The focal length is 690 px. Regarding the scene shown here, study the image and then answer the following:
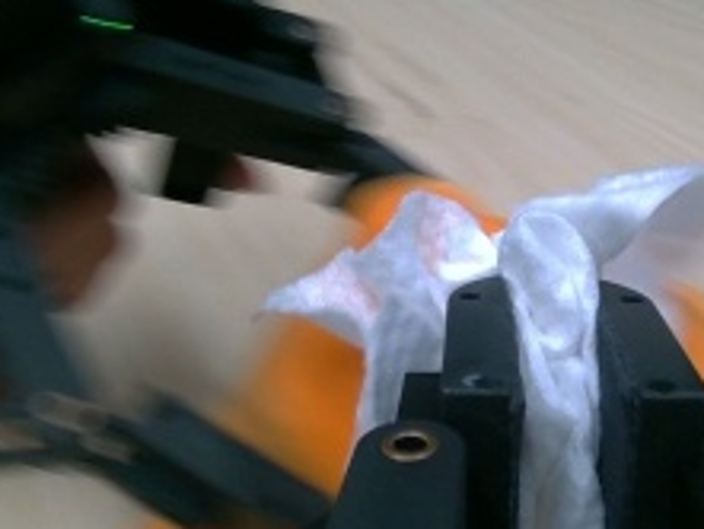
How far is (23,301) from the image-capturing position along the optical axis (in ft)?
0.408

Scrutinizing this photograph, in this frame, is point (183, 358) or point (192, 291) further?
point (192, 291)

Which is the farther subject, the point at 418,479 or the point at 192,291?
the point at 192,291

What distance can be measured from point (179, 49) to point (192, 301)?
0.134 m

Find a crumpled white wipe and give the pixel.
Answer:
(549,285)

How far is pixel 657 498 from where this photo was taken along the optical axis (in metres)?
0.068

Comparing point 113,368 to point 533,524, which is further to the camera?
point 113,368

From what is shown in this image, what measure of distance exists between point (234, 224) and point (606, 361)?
243 mm

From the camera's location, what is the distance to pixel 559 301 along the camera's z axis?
0.299ft

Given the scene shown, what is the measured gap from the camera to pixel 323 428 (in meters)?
0.118

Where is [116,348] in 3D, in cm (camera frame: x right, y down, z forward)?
(-8.0, 3.0, 25.9)

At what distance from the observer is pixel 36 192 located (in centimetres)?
14.6

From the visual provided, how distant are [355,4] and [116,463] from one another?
1.363 ft

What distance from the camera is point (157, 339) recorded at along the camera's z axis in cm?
26.1

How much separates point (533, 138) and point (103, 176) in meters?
0.232

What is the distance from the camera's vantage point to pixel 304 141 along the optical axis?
0.163 metres

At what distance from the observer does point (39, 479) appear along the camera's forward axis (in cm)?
22.2

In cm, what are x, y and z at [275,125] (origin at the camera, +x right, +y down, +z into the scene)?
(-1.6, -3.1, 15.9)
